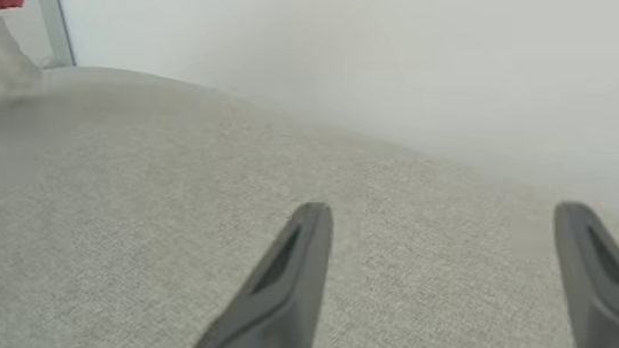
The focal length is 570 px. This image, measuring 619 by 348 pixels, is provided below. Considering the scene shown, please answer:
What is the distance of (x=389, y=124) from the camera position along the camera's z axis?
0.663 meters

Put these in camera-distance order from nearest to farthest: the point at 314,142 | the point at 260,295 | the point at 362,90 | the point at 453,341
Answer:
the point at 260,295, the point at 453,341, the point at 314,142, the point at 362,90

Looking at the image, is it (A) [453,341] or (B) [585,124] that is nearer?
(A) [453,341]

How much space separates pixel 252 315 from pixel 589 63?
0.487m

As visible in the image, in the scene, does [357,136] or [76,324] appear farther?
[357,136]

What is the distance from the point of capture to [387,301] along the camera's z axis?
256 millimetres

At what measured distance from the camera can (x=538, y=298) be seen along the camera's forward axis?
25.0cm

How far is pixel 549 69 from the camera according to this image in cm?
50.6

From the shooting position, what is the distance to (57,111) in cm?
49.6

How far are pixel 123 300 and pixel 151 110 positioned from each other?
0.839 feet

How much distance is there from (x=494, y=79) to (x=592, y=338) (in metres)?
0.511

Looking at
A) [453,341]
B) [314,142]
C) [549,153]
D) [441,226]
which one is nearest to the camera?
[453,341]

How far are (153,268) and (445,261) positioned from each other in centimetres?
14.2

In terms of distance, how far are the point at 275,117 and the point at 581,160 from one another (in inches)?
11.63

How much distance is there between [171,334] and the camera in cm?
25.0

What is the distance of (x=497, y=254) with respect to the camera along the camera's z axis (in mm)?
284

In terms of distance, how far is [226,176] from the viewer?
14.86 inches

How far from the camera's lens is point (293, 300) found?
3.50 inches

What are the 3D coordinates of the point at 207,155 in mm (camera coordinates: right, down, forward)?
(-67, -13, 410)

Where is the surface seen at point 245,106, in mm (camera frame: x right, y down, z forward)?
(-54, -60, 520)

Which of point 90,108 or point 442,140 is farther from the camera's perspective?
point 442,140

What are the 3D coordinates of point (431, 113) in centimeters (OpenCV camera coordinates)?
(13.5, -6.9, 61.8)

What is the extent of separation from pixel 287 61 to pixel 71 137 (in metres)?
0.346
